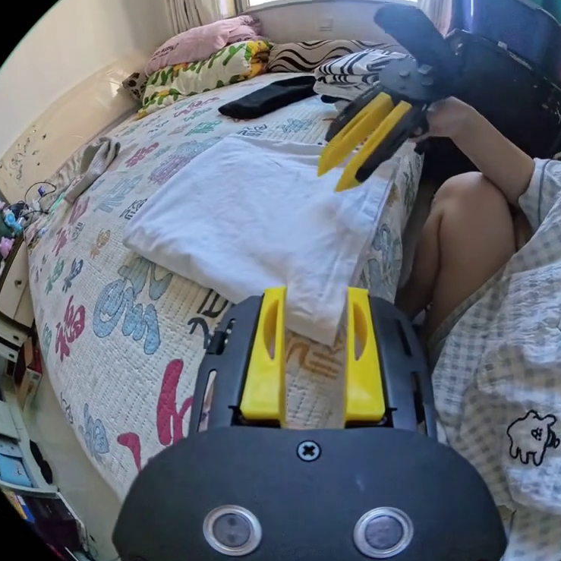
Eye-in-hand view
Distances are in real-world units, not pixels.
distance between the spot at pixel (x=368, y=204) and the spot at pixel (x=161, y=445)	375 mm
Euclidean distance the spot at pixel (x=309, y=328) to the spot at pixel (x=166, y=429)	177 mm
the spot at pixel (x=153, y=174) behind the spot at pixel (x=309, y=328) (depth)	235 mm
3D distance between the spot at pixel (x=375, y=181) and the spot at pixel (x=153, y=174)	483 mm
